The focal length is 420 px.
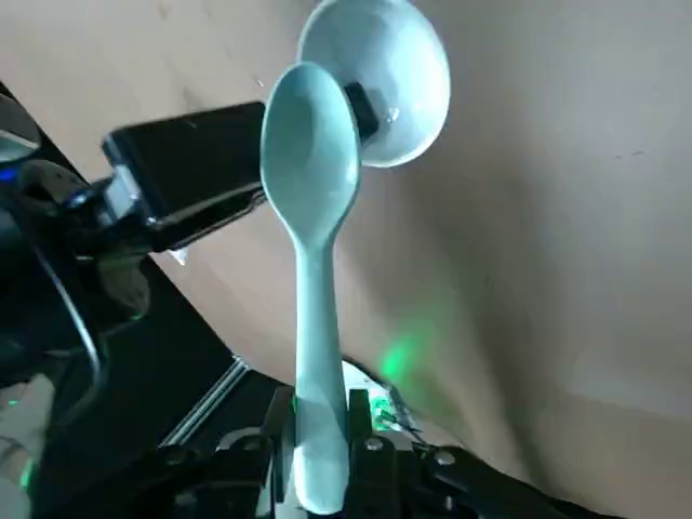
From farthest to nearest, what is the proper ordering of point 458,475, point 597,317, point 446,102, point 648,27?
point 597,317 → point 648,27 → point 446,102 → point 458,475

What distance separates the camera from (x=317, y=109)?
177mm

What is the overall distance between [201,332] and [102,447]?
1.190 feet

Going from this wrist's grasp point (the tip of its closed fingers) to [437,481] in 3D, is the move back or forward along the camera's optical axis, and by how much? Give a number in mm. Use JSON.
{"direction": "back", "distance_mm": 58}

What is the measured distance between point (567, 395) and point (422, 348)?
203 millimetres

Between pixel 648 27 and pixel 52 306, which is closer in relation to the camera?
pixel 52 306

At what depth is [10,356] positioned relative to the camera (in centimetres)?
17.9

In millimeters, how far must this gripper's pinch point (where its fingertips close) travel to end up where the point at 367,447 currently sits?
51

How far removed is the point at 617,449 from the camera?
52.5 centimetres

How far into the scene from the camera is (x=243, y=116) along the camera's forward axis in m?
0.21

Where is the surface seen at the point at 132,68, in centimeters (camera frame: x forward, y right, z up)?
(58.0, -30.0, 26.9)

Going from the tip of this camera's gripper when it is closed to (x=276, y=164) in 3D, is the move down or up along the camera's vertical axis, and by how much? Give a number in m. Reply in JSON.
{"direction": "up", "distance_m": 0.095}

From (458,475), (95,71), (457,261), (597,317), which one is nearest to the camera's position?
(458,475)

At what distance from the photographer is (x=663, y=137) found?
27.5 centimetres

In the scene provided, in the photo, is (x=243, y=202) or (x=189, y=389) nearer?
(x=243, y=202)

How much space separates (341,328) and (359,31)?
59.0 centimetres

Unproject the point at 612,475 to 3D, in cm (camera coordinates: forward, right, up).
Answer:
(57.1, 36.4, -29.4)

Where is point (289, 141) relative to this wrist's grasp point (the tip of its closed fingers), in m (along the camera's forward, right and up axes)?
(0.023, -0.016, 0.106)

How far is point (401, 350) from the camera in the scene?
678mm

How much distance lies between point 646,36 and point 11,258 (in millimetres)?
351

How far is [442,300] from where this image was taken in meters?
0.53

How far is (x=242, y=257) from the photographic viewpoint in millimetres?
790

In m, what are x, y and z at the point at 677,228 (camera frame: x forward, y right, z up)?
(0.308, 0.245, 0.024)

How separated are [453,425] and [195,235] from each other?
67.9 cm

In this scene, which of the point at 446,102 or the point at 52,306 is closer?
the point at 52,306

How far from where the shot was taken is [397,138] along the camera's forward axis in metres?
0.23

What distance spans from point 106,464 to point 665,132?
1.26 metres
